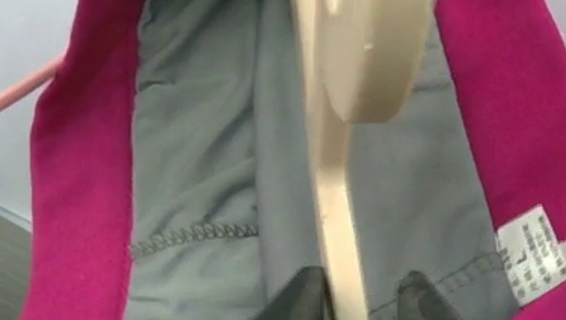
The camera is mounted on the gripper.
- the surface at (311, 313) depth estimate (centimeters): 11.5
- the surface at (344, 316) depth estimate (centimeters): 12.5
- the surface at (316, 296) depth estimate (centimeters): 12.3
